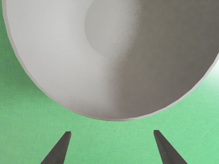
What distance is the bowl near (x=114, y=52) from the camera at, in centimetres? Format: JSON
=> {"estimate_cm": 17.5}
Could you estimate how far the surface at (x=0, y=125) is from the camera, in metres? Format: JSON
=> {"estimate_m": 0.219}
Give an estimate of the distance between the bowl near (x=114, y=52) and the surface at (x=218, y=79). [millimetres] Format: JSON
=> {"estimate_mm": 154}
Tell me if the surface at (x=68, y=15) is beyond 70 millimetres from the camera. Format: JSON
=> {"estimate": true}
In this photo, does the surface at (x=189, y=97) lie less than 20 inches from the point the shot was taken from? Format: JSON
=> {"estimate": true}
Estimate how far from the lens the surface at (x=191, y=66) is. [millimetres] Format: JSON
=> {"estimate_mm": 144}
